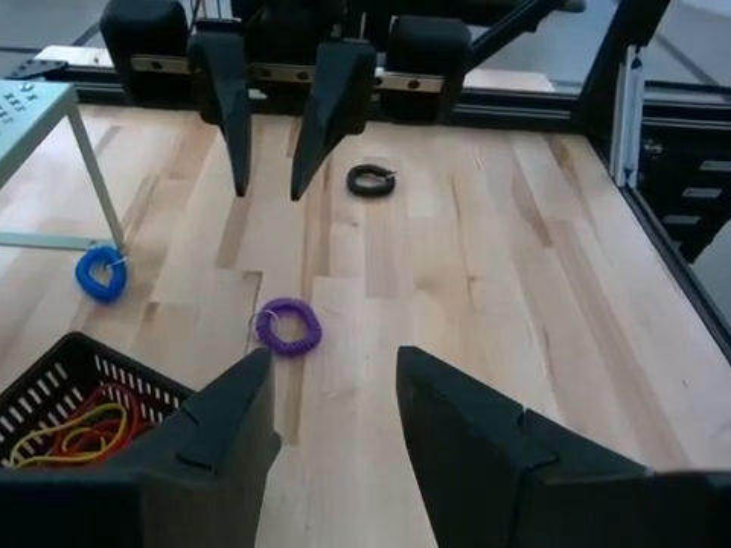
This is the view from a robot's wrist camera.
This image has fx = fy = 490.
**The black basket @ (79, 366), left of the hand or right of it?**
left

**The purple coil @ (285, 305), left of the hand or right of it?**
left

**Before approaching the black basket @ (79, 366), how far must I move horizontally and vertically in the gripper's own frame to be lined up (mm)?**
left 148 millimetres / down 104 millimetres

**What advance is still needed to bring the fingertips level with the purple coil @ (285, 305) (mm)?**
roughly 266 millimetres

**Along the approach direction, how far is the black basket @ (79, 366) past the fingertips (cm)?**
roughly 17.7 centimetres

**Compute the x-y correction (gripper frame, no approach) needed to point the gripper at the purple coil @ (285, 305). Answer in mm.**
left 19 millimetres / down 99 millimetres

